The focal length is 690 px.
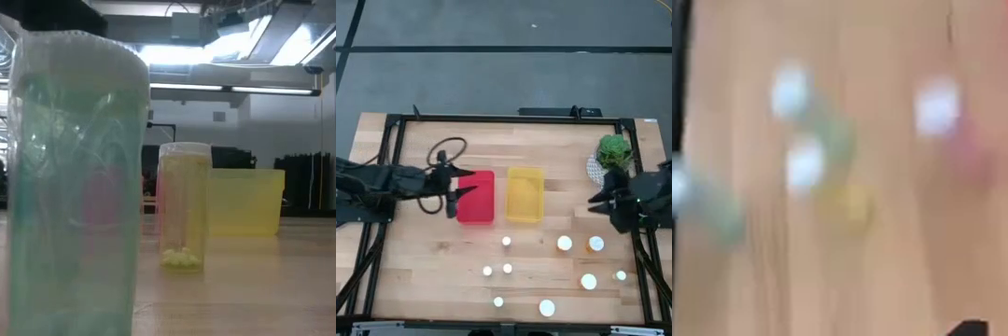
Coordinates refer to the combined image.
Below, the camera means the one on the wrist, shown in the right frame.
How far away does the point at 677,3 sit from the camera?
0.66 metres

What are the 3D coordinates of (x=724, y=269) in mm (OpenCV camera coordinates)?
(-72, 68, 480)

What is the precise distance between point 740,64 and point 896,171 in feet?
0.63

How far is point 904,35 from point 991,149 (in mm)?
131

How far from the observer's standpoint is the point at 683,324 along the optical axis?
0.47 meters

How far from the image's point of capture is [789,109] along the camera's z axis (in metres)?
0.45

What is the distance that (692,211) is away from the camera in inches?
18.64

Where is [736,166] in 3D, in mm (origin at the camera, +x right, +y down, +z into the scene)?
(-69, 1, 524)

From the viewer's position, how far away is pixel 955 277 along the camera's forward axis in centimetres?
38.5

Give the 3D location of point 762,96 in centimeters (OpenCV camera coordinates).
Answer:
(-5.3, -5.2, 55.0)

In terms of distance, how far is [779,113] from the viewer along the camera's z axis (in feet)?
1.74

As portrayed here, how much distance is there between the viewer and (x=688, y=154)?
0.56m

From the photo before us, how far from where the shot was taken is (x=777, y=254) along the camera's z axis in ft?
1.52

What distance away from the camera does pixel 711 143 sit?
552 mm
